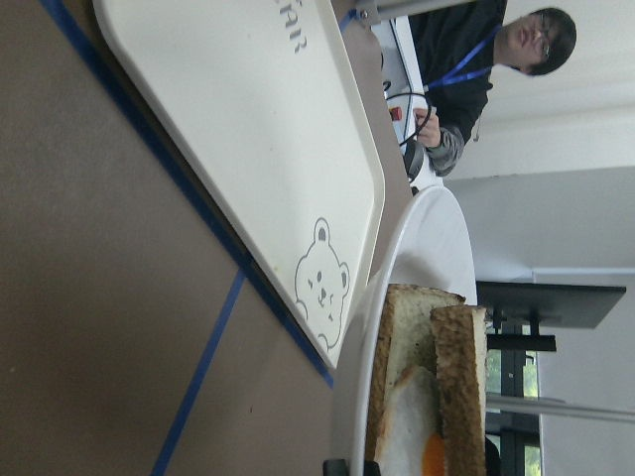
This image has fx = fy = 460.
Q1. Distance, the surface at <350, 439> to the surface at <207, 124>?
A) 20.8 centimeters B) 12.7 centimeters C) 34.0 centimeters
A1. A) 20.8 centimeters

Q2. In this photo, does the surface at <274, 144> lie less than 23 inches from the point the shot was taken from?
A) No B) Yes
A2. B) Yes

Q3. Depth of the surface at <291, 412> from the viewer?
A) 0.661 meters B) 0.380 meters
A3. B) 0.380 meters

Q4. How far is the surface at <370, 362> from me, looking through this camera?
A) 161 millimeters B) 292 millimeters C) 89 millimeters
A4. A) 161 millimeters

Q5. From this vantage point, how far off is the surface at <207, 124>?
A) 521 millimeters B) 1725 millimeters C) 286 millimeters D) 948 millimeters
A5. C) 286 millimeters

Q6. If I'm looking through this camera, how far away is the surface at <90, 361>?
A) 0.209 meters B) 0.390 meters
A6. A) 0.209 meters

